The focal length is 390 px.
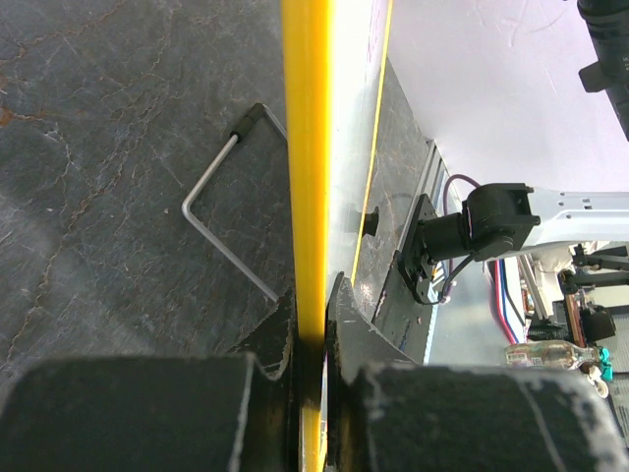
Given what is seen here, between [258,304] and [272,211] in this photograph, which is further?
[272,211]

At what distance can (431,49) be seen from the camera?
0.683 metres

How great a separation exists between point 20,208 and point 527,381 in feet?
0.681

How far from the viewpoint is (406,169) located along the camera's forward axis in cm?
61.6

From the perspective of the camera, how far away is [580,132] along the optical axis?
0.693 metres

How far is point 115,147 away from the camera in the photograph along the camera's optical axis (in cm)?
21.6

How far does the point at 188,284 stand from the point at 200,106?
5.16 inches

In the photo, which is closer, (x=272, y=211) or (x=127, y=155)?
(x=127, y=155)

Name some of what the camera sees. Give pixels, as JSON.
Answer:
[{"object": "wire stand", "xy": [188, 207]}]

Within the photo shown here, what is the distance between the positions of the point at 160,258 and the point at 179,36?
0.547 feet

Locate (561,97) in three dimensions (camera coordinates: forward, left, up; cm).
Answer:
(67.2, -42.5, 24.5)

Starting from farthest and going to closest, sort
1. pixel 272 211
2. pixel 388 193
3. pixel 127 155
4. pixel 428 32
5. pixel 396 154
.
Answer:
pixel 428 32 → pixel 396 154 → pixel 388 193 → pixel 272 211 → pixel 127 155

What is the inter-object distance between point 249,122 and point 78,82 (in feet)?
0.431

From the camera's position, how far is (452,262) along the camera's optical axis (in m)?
0.664

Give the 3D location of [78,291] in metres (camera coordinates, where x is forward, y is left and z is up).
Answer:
(0.183, 0.116, -0.026)

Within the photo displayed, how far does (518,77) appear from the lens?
2.212 ft

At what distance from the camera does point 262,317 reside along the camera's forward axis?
10.86 inches

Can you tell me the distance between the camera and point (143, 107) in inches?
9.38
